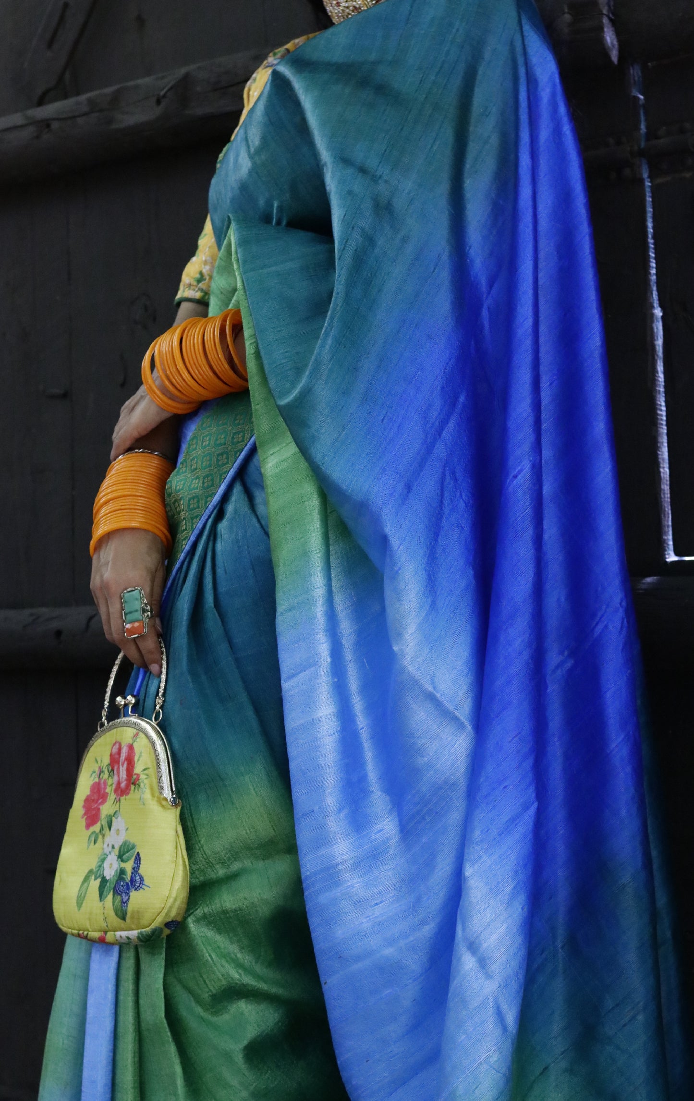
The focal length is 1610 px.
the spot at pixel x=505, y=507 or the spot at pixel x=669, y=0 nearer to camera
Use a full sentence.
Looking at the spot at pixel x=505, y=507 and the spot at pixel x=669, y=0, the camera sits closer to the spot at pixel x=505, y=507.
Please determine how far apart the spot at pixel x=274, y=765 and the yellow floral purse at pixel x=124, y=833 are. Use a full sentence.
As the crow flies, the spot at pixel x=274, y=765 to the yellow floral purse at pixel x=124, y=833 is 0.14 m.
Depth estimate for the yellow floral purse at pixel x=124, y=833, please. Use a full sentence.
The estimated depth of the yellow floral purse at pixel x=124, y=833 from the camera is 1.33 m.
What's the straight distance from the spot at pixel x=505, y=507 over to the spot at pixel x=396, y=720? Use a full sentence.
The spot at pixel x=505, y=507 and the spot at pixel x=396, y=720 sit about 0.19 m from each other.
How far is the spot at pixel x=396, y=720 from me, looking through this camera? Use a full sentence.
The spot at pixel x=396, y=720 is at a depth of 1.24 m.
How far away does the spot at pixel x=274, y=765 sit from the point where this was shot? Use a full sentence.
The range from the camera to the spot at pixel x=274, y=765 is 1.34 m.
